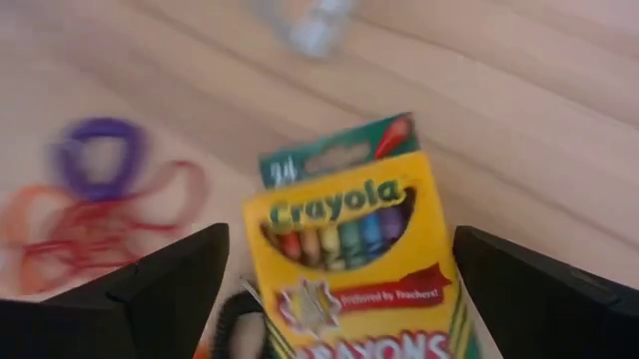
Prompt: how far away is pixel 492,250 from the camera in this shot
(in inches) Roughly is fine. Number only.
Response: 3

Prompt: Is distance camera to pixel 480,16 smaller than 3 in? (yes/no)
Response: No.

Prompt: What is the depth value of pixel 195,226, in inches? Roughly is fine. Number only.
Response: 6

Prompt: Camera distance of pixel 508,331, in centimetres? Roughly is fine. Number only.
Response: 8

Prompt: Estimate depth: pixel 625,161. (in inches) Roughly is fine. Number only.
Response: 5

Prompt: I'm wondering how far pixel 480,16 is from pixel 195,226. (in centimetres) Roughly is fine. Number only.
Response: 16

